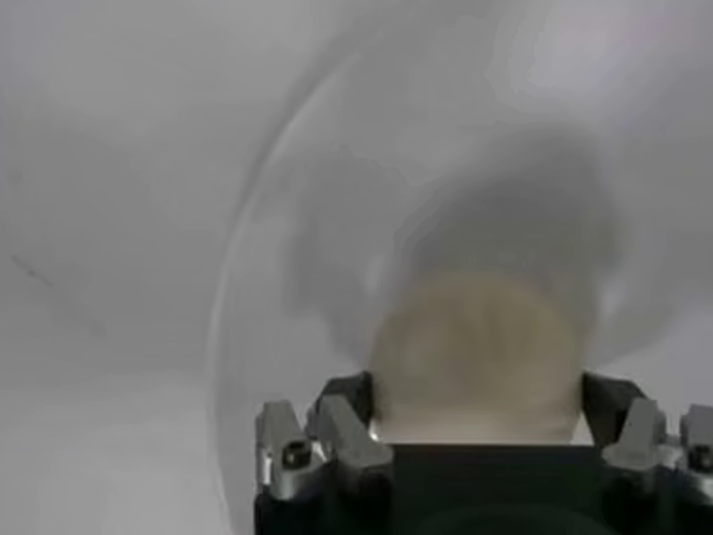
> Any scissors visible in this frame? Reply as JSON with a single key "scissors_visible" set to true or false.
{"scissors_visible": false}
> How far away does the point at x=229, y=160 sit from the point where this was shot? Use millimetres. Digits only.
249
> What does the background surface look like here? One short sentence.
It's a smooth, pale grey-white surface with a faint curved edge running across it.
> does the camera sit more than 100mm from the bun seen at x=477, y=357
Yes
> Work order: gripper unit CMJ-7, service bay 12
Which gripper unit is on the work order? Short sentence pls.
The work order lists gripper unit CMJ-7.
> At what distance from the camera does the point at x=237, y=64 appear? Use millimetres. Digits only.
247
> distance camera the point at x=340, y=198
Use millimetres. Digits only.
232
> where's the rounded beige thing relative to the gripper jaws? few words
Between the two jaws
